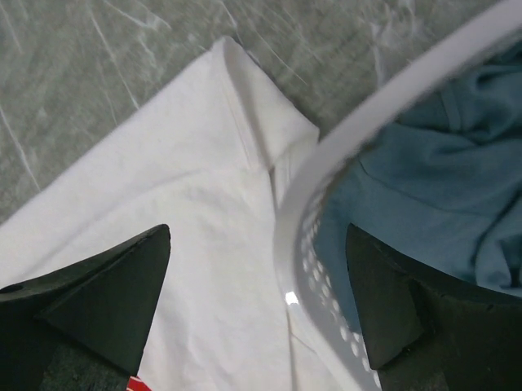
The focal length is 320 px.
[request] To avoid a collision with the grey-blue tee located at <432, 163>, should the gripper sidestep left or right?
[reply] left
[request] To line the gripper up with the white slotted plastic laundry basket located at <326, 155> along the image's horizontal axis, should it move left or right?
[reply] right
